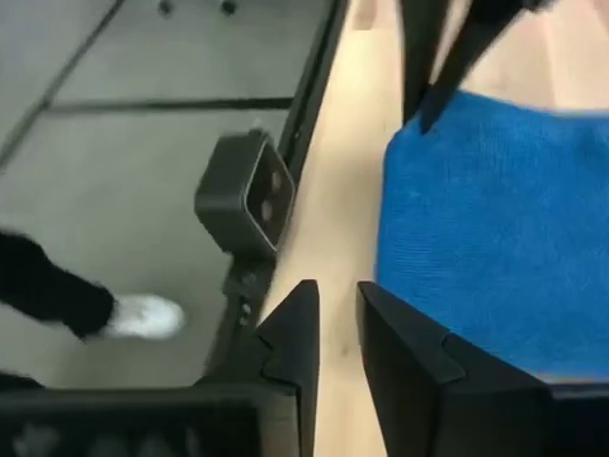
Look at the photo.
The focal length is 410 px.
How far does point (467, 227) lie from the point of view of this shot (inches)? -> 7.7 in
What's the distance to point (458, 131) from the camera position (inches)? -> 8.3 in
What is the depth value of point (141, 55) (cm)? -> 194.2 cm
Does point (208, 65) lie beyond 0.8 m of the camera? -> yes
